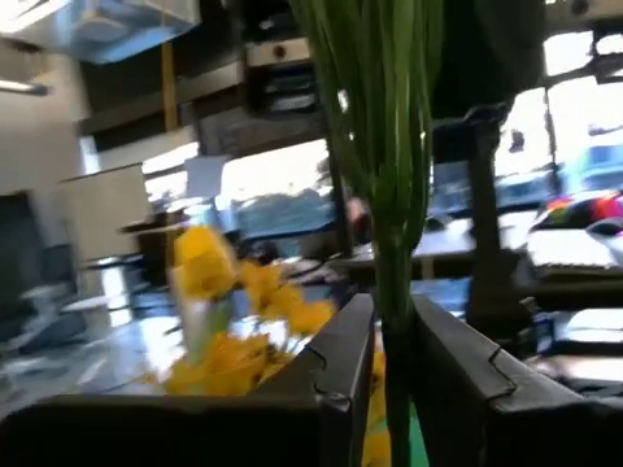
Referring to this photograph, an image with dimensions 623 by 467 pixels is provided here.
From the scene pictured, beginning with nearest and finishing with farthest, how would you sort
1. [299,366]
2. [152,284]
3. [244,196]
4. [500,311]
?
[299,366]
[500,311]
[152,284]
[244,196]

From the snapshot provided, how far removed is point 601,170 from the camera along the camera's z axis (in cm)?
262.7

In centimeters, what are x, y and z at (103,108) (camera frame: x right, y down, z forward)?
(-203.5, -123.2, 435.3)

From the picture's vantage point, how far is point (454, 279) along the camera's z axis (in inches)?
35.08

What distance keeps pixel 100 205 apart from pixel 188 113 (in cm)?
125.9

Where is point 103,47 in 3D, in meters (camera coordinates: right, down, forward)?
(-1.710, -1.541, 3.657)

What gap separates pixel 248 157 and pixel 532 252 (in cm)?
302.3

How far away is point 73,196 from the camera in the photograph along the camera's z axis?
14.225 ft

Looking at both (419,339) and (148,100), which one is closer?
(419,339)

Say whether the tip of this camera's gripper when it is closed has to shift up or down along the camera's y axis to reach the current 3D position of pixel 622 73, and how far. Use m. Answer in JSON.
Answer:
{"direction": "up", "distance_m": 0.083}

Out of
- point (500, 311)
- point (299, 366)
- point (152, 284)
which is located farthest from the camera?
point (152, 284)

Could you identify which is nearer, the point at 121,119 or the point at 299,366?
the point at 299,366

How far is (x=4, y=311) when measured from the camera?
3.672 meters

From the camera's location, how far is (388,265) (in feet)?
0.298

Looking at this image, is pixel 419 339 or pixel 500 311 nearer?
pixel 419 339

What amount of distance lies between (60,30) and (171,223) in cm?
207.3

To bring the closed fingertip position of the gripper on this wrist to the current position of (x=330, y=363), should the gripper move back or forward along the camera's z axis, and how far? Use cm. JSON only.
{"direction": "back", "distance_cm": 4.0}

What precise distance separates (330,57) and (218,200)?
3.781 meters

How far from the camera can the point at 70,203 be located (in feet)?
14.269

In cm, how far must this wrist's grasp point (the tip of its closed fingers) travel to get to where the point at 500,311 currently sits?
42.9

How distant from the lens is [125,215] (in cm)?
412.1

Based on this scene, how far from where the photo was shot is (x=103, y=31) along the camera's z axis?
3.406m

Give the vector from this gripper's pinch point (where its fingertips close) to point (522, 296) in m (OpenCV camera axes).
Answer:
(0.228, 0.055, 0.365)

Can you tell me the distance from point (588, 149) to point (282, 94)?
313.3 cm

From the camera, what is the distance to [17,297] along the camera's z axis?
3776 mm

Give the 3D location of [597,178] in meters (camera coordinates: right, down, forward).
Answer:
(1.931, -0.374, 2.641)

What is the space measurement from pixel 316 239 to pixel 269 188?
1.283 meters
